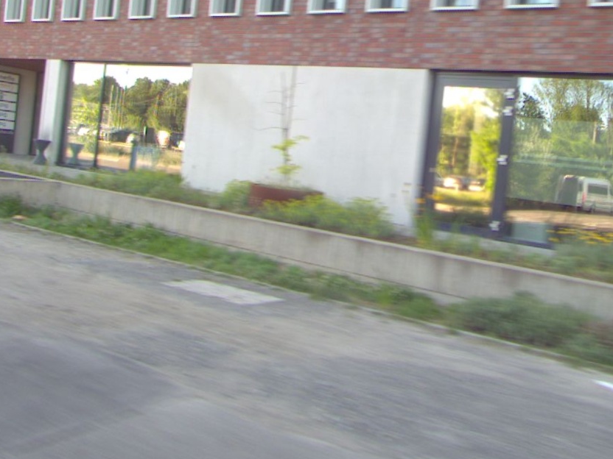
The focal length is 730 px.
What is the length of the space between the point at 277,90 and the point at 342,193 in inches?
100

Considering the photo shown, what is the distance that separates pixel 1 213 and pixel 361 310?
278 inches

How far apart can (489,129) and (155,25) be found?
3677 cm

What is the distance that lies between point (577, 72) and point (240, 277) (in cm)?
567

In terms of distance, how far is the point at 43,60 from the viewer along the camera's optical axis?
63.6ft

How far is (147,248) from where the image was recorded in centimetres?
1031

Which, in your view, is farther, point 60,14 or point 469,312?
point 60,14

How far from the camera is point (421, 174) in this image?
40.0 ft

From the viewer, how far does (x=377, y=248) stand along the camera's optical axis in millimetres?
8990

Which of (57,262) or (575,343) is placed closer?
(575,343)

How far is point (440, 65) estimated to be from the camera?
38.6 ft

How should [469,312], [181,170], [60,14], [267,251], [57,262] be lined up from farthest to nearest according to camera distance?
1. [60,14]
2. [181,170]
3. [267,251]
4. [57,262]
5. [469,312]

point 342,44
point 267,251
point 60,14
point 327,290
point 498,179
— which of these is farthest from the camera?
point 60,14

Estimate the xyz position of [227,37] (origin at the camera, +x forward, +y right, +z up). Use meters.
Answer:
(15.01, -1.59, 3.81)

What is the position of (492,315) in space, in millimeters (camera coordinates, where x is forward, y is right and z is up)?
(7151, 1866, -831)

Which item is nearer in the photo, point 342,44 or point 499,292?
point 499,292

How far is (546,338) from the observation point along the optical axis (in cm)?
685

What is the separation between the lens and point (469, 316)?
23.7 feet

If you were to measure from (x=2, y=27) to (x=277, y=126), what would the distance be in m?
10.7

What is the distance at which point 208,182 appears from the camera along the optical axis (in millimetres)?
15371

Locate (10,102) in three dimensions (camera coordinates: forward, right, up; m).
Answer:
(23.44, -9.05, 3.82)

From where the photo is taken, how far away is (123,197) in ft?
41.2

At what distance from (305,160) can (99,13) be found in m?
7.49
